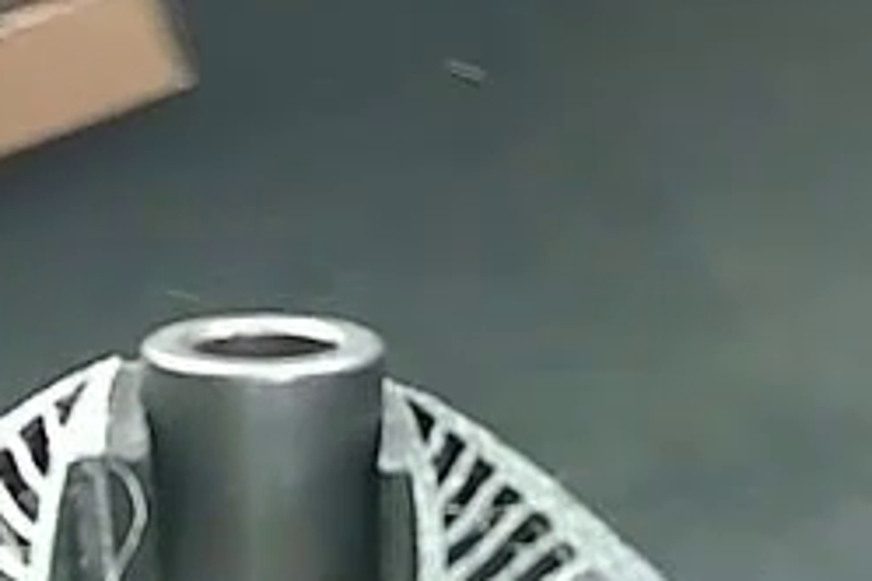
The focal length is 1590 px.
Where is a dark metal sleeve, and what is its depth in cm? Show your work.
Pixel: (260, 568)
Endpoints: (162, 570), (383, 570)
Size in pixels = 383 - 162 = 221 px
Real size ≈ 1.8 cm
Depth = focal length · real size / size in pixels = 1590 · 1.8 / 221 = 13.0 cm
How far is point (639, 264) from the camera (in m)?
0.342
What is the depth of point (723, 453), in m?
0.308
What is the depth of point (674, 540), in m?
0.298
